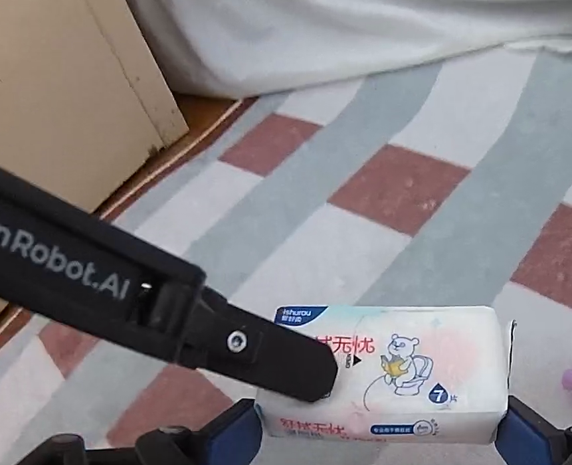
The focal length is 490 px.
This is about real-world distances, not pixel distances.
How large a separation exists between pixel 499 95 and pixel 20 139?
1.231ft

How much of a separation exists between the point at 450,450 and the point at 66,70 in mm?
392

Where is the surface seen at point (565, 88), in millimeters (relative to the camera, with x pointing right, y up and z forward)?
(192, 109, 300)

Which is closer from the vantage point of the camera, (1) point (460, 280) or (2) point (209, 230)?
(1) point (460, 280)

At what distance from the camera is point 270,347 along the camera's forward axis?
12.1 cm

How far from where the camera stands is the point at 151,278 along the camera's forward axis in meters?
0.086

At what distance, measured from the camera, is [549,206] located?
0.264 m

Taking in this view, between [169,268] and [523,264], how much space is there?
0.217 m

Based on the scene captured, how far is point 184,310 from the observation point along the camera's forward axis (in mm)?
89

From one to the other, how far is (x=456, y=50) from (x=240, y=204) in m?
0.204

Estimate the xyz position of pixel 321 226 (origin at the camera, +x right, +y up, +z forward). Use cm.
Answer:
(2.3, 0.4, 31.5)

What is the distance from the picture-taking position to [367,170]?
0.339m

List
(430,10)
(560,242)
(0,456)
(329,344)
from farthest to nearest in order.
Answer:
(430,10), (0,456), (560,242), (329,344)

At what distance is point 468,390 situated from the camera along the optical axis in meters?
0.120

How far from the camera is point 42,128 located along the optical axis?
37.5cm

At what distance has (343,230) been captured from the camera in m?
0.306

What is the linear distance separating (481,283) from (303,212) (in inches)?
5.13

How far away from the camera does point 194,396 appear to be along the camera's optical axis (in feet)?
0.850

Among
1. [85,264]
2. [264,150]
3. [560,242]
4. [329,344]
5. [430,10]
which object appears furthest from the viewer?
[264,150]

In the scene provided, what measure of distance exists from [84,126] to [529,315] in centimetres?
37.4

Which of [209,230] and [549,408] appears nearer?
[549,408]

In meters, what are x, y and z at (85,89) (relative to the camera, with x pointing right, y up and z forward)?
(-0.175, 0.125, 0.391)

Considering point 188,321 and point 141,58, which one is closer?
point 188,321
